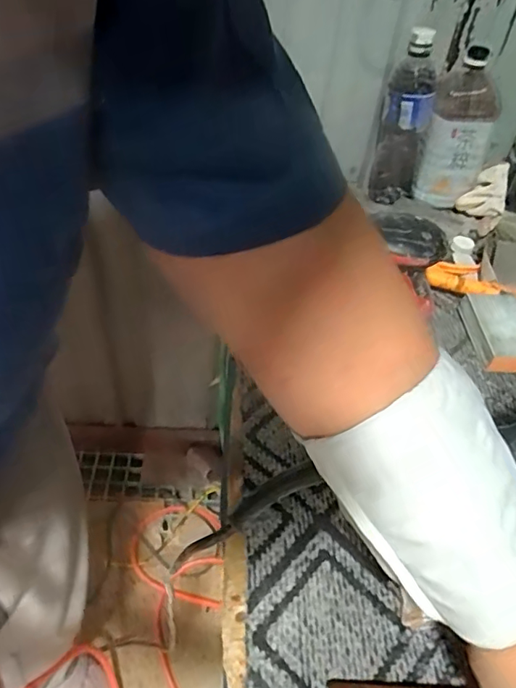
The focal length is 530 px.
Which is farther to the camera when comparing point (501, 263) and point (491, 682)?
point (501, 263)

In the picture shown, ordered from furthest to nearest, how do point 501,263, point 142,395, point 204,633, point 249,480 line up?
1. point 142,395
2. point 204,633
3. point 501,263
4. point 249,480

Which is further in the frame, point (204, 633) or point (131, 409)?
point (131, 409)

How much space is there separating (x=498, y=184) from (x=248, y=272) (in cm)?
69.4

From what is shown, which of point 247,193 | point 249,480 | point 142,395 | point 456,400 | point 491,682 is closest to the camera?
point 247,193

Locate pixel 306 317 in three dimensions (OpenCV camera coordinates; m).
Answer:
(0.020, -0.011, 0.222)

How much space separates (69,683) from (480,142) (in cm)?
114.3

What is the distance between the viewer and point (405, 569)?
0.866 feet

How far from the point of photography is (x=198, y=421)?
137.5cm

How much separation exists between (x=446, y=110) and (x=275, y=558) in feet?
2.085

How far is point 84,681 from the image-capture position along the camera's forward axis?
0.961m

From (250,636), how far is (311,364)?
238mm

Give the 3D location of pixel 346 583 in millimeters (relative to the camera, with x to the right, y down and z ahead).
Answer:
(66, 181, 396)

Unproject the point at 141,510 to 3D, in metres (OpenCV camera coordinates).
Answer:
(-0.280, 0.402, 1.265)

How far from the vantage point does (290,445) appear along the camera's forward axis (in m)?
0.475

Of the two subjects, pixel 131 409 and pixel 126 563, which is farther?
pixel 131 409

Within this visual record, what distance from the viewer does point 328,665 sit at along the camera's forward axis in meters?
0.358

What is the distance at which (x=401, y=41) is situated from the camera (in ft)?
2.318

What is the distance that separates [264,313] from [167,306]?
870 mm

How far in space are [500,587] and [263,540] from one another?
0.661 feet

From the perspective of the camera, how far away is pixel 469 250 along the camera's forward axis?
28.31 inches

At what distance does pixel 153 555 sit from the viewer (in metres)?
1.170

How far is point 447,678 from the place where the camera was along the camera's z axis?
360 mm
